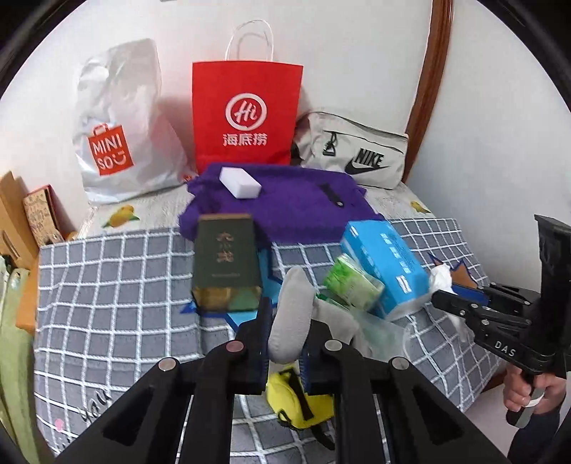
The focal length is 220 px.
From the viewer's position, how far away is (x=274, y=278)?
30.8 cm

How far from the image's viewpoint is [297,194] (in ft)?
1.519

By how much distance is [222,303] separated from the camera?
0.245 m

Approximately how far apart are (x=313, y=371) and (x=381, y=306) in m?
0.241

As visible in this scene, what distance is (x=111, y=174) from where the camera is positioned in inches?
12.21

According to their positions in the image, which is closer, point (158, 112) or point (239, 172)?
point (158, 112)

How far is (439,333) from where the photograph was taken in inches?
10.11

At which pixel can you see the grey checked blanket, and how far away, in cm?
(118, 285), 25.2 cm

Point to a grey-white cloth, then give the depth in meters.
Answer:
(289, 314), 0.092 meters

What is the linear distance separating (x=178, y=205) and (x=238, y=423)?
1.254 feet

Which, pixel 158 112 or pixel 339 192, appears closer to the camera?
pixel 158 112

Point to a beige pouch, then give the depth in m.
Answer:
[357,150], 0.489 m

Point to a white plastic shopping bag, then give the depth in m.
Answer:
(121,121), 0.250 m

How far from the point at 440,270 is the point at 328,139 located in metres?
0.422

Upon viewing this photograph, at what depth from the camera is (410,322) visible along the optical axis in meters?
0.277

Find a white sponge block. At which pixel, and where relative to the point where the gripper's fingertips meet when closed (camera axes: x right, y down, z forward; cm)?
(239,182), offset (-7.9, -15.8, 26.4)

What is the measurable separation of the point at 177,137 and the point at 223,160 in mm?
125

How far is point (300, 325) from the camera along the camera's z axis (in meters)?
0.088

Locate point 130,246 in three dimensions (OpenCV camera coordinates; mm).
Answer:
(-241, -2, 289)

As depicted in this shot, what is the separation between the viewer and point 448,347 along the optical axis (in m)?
0.236

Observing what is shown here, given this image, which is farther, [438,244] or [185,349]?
[438,244]

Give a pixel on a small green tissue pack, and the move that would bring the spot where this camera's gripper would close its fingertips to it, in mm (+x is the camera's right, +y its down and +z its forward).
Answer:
[353,281], offset (91, 8, 137)

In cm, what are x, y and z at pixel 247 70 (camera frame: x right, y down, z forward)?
(-6.9, -34.9, 32.4)
